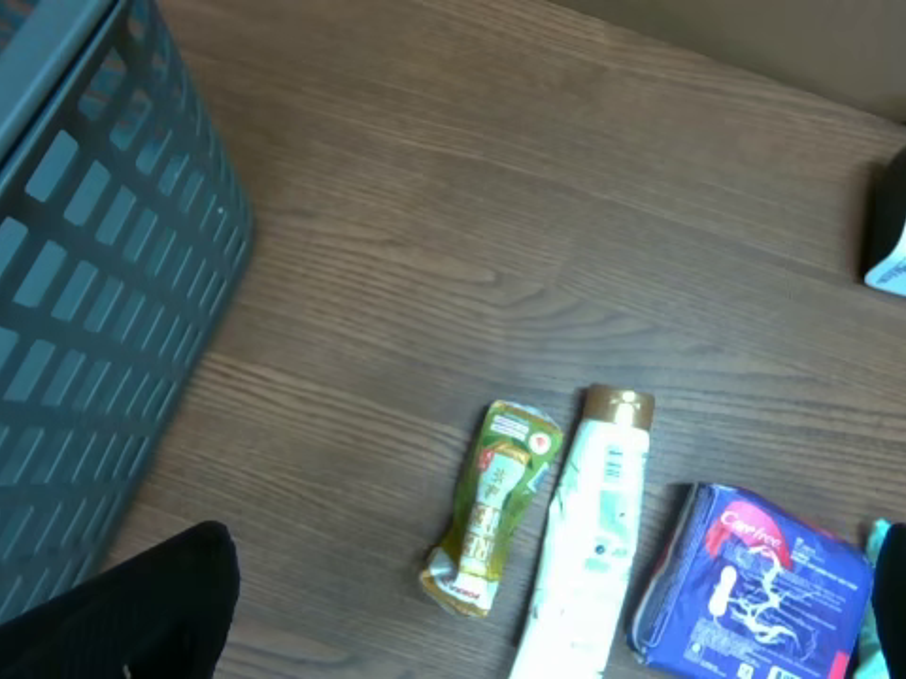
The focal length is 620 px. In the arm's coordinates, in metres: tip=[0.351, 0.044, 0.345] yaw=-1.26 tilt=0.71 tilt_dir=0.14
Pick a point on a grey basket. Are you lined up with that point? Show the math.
Grey basket: at (97, 223)
Spot straight below the gripper: (477, 507)
Error right in the picture ≈ -0.167 m
Error up in the picture ≈ 0.119 m
Picture right, in the arm's axes = (cos(yaw), sin(yaw)) = (cos(-1.26), sin(-1.26)) = (0.306, -0.952)
Picture up, in the arm's axes = (-sin(yaw), cos(yaw)) = (0.952, 0.306)
Move = error right × picture right + error up × picture up = -0.167 × (0.306, -0.952) + 0.119 × (0.952, 0.306) = (0.062, 0.195) m
Target = tip + move = (0.351, 0.044) + (0.062, 0.195) = (0.413, 0.239) m
Length of the move = √(0.062² + 0.195²) = 0.205 m
Lined up (within 0.02 m)? 0.205 ≥ 0.02, so no
